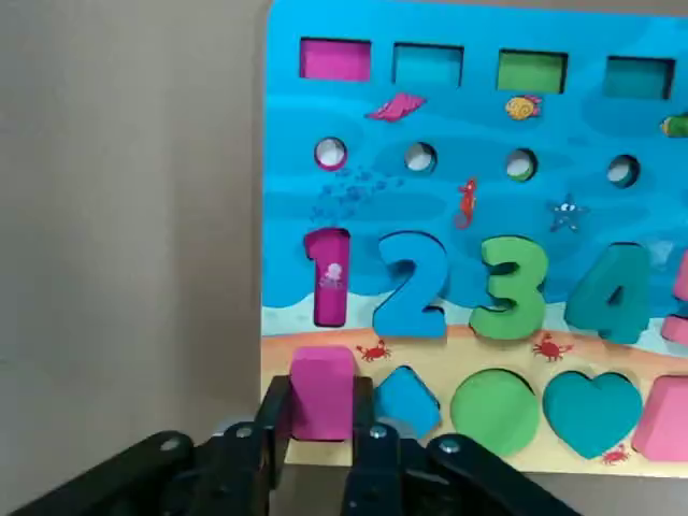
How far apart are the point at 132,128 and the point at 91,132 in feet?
0.053

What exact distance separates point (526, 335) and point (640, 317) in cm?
4.4

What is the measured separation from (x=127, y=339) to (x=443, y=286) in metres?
0.134

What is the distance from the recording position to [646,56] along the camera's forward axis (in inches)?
6.21

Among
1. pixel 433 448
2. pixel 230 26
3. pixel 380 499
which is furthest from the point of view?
pixel 230 26

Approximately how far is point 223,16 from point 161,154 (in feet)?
0.188

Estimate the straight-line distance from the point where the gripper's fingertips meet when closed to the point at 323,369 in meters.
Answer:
0.015

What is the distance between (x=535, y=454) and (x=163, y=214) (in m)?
0.189

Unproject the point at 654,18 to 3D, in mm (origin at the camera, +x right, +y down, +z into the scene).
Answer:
(116, -92, 156)

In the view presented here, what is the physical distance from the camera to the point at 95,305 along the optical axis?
0.173m

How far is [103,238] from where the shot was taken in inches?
6.65

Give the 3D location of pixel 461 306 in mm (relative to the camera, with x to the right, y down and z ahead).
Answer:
(48, 18, 172)

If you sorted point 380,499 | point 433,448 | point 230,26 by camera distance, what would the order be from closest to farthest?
point 380,499 → point 433,448 → point 230,26

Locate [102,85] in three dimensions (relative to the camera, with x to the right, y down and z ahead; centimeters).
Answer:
(-9.4, -6.9, 16.0)

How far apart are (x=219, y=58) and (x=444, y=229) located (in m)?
0.110

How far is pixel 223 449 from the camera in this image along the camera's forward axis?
0.101m

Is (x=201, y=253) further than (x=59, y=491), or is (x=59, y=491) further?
(x=201, y=253)

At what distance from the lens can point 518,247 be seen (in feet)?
0.535

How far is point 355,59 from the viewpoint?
0.159 meters

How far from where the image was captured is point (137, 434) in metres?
0.181

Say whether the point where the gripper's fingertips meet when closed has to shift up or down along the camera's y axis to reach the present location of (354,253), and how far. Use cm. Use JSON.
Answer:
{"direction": "up", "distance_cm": 5.5}

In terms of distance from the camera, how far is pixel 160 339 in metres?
0.176

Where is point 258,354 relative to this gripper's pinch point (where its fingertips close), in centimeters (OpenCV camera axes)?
(-2.9, -1.2, 2.1)

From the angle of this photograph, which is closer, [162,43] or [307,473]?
[162,43]

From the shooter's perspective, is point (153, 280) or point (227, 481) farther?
point (153, 280)

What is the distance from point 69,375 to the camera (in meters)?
0.177

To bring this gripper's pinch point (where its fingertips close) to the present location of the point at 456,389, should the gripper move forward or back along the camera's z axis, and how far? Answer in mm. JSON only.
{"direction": "forward", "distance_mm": 21}
